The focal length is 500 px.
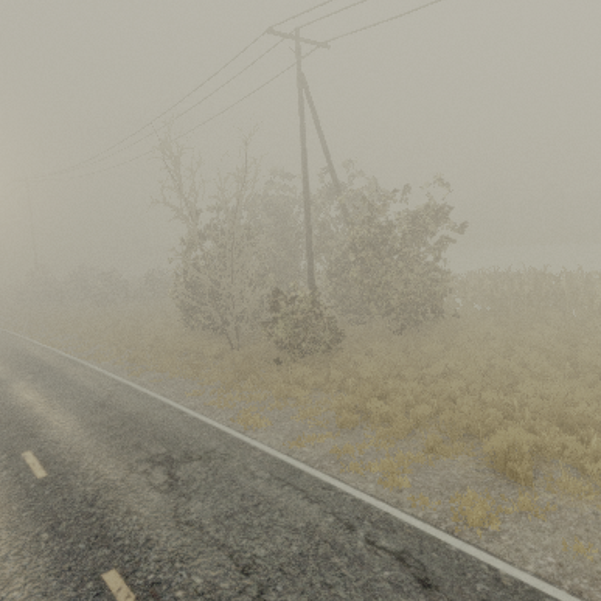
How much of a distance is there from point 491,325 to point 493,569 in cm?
1264

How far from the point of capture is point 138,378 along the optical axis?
17.9 meters

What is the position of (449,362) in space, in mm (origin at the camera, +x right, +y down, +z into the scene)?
(4248, 1699, 14047)

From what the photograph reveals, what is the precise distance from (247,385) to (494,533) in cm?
903

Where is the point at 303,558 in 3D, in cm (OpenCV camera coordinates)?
(7, 341, 700)

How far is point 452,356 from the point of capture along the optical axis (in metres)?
15.5

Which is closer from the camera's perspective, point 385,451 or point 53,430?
point 385,451

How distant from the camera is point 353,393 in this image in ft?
44.9

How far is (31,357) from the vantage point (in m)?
22.7

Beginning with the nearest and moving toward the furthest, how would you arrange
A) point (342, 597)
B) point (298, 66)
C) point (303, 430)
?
point (342, 597), point (303, 430), point (298, 66)

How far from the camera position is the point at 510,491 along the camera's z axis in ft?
27.0

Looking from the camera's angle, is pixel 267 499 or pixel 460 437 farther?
pixel 460 437

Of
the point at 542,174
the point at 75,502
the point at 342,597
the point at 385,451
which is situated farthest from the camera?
the point at 542,174

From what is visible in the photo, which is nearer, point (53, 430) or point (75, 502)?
point (75, 502)

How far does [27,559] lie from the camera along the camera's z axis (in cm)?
782

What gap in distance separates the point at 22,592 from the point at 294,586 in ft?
12.0

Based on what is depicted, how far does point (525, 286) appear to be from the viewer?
19987 mm

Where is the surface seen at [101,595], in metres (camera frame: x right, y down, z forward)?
(-2.50, 3.71, 6.81)

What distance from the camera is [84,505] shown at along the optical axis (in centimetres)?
913

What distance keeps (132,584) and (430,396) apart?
306 inches

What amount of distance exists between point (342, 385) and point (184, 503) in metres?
6.54

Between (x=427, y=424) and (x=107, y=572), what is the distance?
6.58 m

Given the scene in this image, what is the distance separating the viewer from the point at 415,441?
1040 cm
